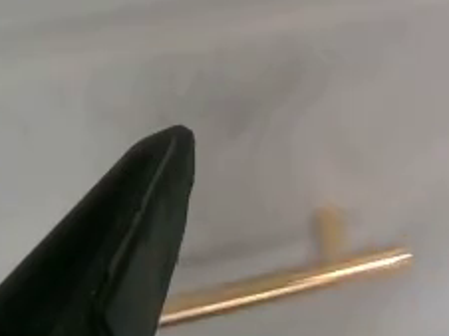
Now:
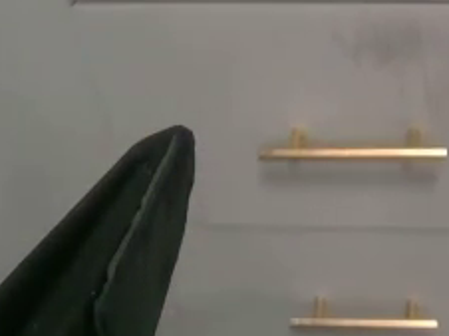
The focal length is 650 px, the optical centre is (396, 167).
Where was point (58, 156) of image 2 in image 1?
out of view
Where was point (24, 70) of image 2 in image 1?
out of view
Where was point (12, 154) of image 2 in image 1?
out of view
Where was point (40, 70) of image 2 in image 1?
out of view
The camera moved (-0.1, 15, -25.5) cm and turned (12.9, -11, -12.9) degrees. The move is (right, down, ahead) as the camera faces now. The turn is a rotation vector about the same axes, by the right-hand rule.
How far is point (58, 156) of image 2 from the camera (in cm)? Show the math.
In image 1: out of view, so can't triangulate
Depth by eye ≈ 52.9 cm
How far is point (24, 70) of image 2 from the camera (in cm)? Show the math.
In image 1: out of view, so can't triangulate
Depth by eye ≈ 47.6 cm
